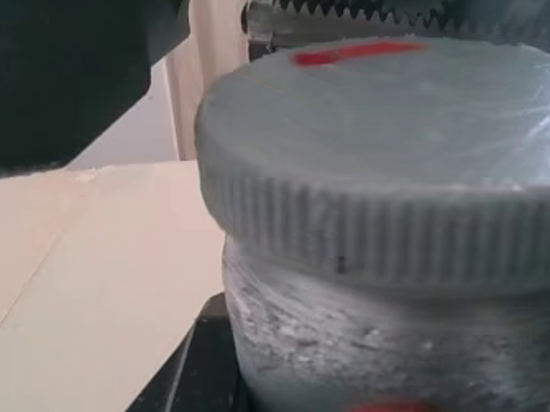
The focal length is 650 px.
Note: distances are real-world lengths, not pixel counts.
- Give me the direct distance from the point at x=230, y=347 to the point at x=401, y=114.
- 33 mm.
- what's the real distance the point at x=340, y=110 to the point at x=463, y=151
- 13 mm.
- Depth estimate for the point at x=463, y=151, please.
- 54 mm.
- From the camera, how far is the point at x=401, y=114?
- 61 mm.
